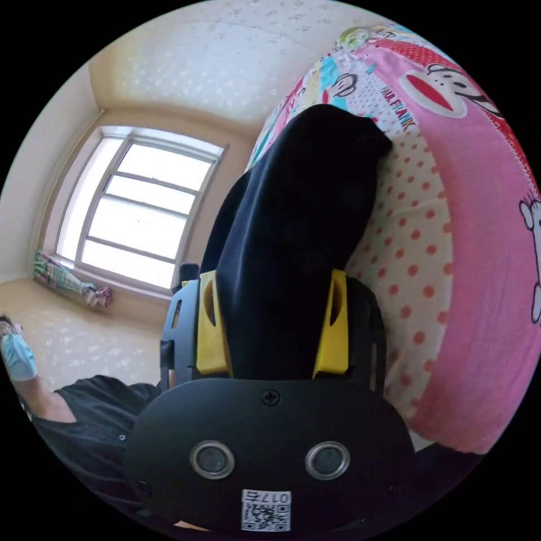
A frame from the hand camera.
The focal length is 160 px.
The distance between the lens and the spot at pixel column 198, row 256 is 1.475 m.
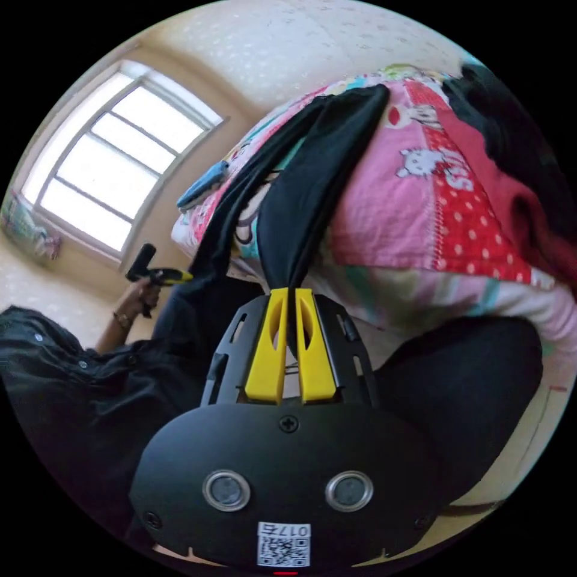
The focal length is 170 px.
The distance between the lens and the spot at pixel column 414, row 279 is 0.130 m.
